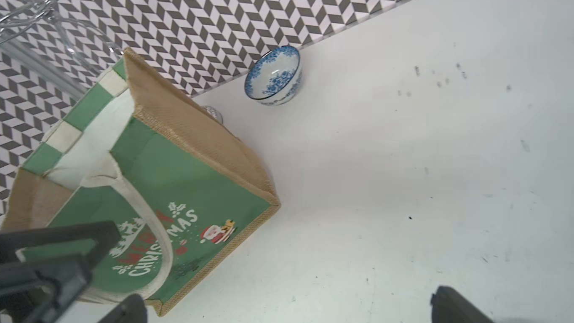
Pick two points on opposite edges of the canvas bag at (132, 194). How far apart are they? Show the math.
Actual size: about 31.6 cm
Opposite edges: (54, 127), (215, 265)
Size in pixels = sqrt((215 - 54)^2 + (265 - 127)^2) = 212 px
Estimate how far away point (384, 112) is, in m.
0.416
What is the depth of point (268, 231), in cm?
41.1
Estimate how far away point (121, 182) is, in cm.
27.4
